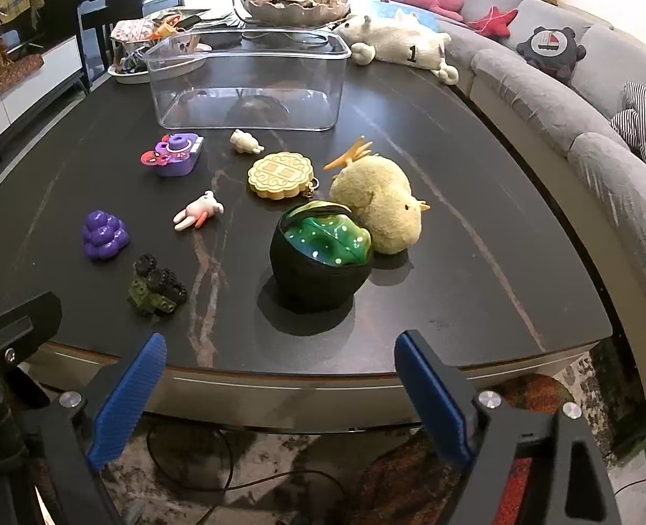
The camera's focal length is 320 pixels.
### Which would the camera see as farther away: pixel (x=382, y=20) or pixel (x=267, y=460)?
pixel (x=382, y=20)

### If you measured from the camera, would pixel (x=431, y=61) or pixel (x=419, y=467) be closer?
pixel (x=419, y=467)

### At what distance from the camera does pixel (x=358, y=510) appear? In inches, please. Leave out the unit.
9.4

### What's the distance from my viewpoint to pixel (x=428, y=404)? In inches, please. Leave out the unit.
3.4

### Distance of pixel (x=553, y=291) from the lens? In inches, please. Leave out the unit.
9.5

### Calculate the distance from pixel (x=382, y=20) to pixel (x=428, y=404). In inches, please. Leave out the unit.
29.3

